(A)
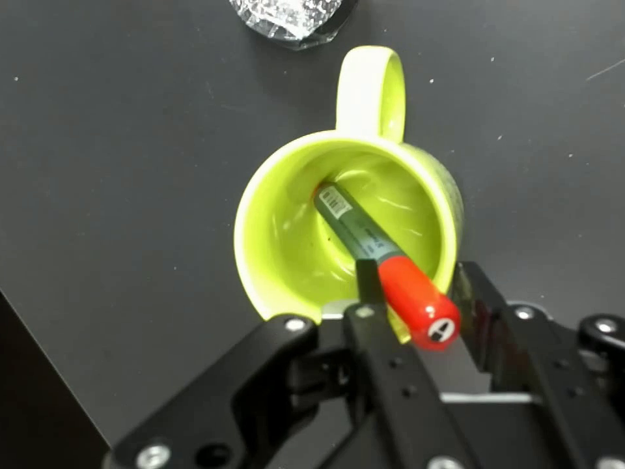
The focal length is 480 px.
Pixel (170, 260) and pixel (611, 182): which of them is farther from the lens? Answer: I think pixel (170, 260).
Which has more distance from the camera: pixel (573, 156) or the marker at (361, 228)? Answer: The more distant is pixel (573, 156).
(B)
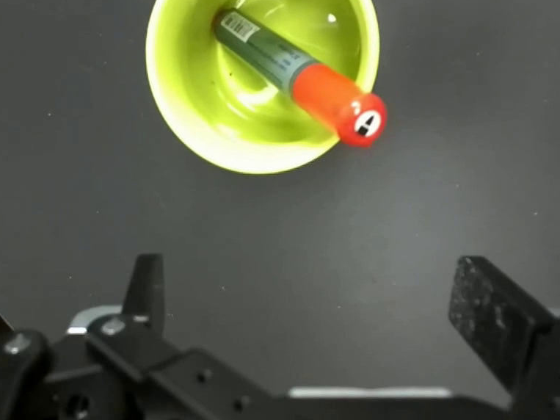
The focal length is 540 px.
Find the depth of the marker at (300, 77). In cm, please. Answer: The marker at (300, 77) sits about 19.9cm away.
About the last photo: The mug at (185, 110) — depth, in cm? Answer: The mug at (185, 110) sits about 22.4cm away.
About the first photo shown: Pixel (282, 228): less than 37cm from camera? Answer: yes
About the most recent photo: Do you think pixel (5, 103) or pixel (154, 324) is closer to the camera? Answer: Pretty sure it's pixel (154, 324).
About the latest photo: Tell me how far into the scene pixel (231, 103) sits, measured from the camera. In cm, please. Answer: Approximately 28.3cm.
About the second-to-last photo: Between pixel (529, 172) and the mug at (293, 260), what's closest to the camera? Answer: The mug at (293, 260).
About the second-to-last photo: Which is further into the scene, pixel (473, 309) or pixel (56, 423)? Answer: That would be pixel (56, 423).
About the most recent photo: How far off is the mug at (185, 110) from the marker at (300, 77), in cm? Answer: About 5.4cm, straight-line.
